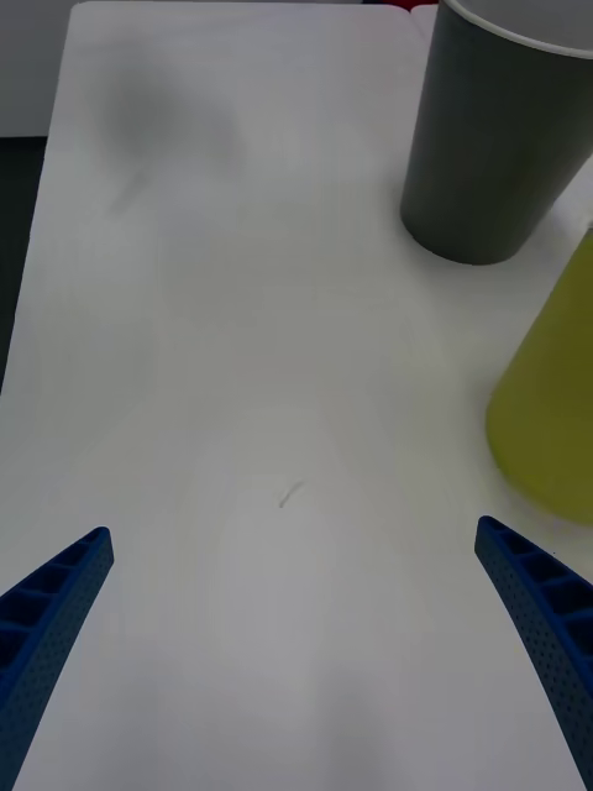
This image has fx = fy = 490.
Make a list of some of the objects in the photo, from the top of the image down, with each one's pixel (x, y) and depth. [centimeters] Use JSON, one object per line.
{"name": "gray cup", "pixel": [504, 121], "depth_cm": 40.5}
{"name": "yellow cup", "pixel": [540, 410], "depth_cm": 35.6}

